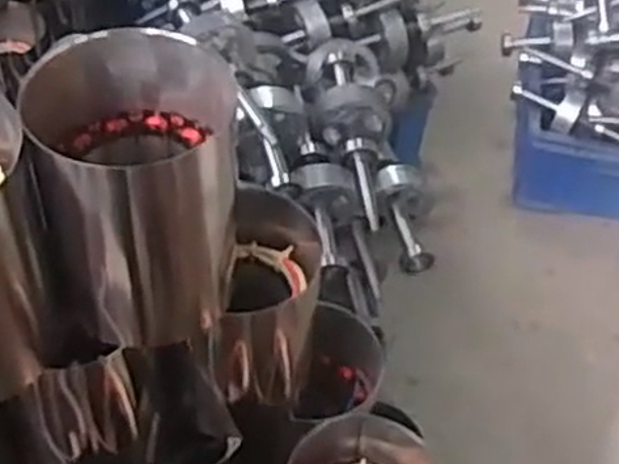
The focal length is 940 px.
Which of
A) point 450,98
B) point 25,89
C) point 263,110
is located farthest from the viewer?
point 450,98

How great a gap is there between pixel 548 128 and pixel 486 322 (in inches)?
11.02

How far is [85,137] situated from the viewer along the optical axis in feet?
1.937

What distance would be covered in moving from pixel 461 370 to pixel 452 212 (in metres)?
0.264

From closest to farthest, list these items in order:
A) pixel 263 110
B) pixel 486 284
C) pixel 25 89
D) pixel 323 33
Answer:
pixel 25 89 < pixel 263 110 < pixel 323 33 < pixel 486 284

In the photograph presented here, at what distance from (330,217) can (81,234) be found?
1.145ft

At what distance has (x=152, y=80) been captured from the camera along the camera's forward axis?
0.597 metres

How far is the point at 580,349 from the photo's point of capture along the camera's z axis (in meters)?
1.180

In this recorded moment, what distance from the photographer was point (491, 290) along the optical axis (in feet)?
4.065

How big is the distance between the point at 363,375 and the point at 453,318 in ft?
1.288

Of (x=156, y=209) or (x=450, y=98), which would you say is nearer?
(x=156, y=209)

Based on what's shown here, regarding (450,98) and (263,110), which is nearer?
(263,110)

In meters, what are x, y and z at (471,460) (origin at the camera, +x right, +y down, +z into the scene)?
(0.185, 0.261, 1.073)

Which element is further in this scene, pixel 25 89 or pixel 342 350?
pixel 342 350

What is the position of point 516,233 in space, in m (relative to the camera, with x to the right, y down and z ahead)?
(0.288, 0.002, 1.311)

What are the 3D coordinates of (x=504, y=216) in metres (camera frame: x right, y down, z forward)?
(0.276, -0.022, 1.331)

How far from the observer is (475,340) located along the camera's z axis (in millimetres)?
1190

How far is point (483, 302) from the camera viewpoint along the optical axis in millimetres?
1227

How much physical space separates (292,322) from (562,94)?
2.606ft

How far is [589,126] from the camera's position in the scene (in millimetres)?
1256

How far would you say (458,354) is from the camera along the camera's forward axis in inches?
46.21

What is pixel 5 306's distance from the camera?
0.550m

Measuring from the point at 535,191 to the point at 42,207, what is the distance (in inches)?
36.28
